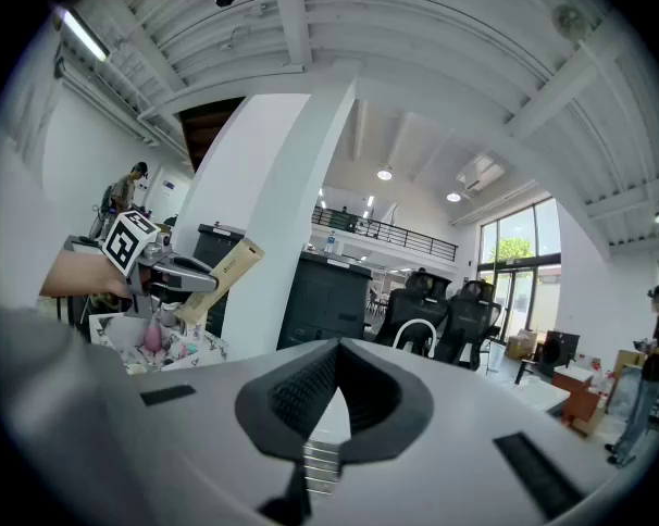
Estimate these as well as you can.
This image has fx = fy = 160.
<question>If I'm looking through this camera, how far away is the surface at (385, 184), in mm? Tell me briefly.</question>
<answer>Somewhere near 6257 mm.</answer>
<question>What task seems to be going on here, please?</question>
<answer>Someone seems to be using a hand-held gripper with a square marker on it to move a flat, tan item near a box of assorted things.</answer>
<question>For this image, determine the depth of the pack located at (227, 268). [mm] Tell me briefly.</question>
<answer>The pack located at (227, 268) sits about 248 mm away.</answer>
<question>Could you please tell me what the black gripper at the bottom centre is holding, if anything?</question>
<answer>Nothing visible</answer>
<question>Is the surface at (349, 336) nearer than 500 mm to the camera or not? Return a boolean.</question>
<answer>false</answer>
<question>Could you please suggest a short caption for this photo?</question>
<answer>Fisheye view of a bright, white workspace</answer>
